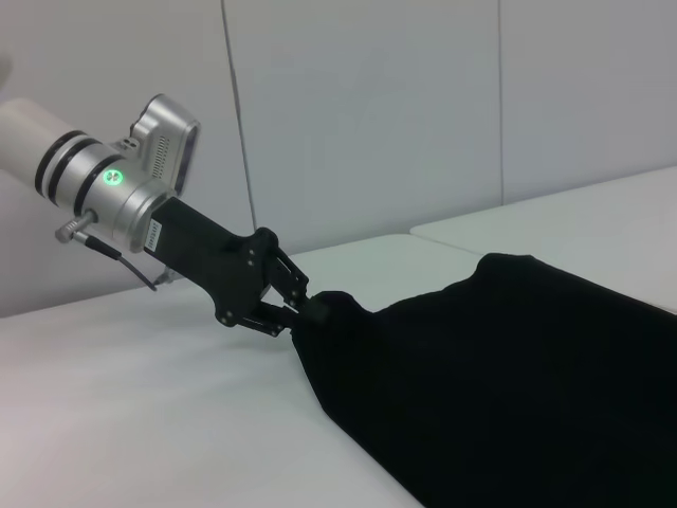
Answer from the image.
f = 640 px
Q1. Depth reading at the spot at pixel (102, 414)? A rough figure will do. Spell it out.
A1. forty-four centimetres

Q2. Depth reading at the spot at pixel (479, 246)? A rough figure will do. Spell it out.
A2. seventy-six centimetres

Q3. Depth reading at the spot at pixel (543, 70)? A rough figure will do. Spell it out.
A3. ninety-five centimetres

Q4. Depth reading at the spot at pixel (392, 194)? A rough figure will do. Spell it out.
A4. eighty-nine centimetres

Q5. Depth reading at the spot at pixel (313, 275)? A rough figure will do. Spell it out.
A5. seventy-one centimetres

